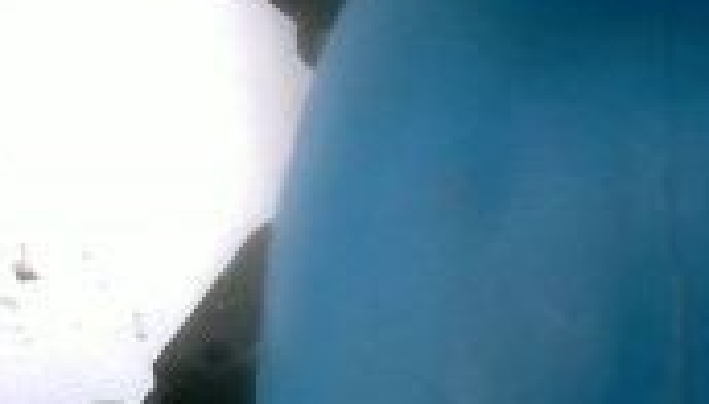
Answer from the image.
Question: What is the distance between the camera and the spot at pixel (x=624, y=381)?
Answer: Roughly 2 in from the viewpoint.

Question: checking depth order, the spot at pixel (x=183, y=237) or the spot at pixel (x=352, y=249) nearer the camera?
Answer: Closer: the spot at pixel (x=352, y=249)

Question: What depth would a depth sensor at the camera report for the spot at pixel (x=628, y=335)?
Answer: It's 2 in away.

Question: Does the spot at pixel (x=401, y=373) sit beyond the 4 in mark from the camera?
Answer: no

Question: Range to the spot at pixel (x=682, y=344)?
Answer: About 2 in.

